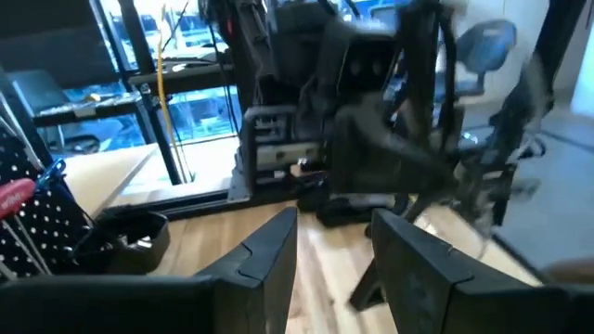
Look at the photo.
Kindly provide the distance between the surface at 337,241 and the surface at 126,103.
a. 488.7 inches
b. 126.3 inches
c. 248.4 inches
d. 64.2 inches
d
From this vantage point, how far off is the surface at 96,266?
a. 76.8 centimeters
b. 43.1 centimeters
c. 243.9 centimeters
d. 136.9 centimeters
b
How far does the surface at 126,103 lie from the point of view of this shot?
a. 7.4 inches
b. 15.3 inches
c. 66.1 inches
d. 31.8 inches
c
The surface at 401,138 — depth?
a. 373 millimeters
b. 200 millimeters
b
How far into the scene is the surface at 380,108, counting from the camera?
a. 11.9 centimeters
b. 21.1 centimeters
b
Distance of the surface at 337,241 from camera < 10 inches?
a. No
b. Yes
a
